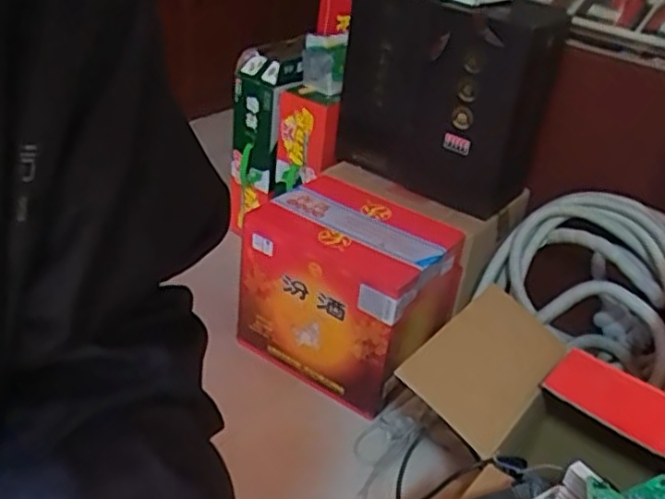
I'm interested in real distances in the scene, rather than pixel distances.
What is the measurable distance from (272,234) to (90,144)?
2.964ft

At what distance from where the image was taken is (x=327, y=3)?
1.525 m

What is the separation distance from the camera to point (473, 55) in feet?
3.687

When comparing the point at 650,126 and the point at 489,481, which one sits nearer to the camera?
the point at 489,481

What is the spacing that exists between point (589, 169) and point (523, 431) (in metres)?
0.506

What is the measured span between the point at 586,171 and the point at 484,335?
19.96 inches

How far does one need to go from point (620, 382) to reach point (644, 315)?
33.5cm

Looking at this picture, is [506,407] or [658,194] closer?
[506,407]

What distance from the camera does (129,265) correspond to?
309 mm

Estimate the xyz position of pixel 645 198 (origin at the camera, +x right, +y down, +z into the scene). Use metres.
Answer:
(0.542, -0.089, 1.193)

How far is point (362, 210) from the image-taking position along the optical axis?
123.9 centimetres

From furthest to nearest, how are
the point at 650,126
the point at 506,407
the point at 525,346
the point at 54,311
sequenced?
the point at 650,126, the point at 525,346, the point at 506,407, the point at 54,311

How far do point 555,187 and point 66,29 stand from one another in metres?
1.240

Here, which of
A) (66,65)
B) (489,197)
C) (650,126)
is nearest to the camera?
(66,65)

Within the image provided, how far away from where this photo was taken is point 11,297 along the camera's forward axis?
0.276 meters

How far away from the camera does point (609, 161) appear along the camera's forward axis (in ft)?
3.998

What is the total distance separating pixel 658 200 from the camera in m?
1.165

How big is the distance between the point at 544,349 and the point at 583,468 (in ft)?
1.193

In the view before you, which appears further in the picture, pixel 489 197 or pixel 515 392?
pixel 489 197

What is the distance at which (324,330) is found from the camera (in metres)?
1.181

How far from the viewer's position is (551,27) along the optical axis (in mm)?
1145

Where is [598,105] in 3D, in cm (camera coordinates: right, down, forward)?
(46.3, -24.9, 119.4)

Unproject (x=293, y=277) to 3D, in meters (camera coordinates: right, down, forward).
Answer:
(-0.067, 0.048, 1.168)
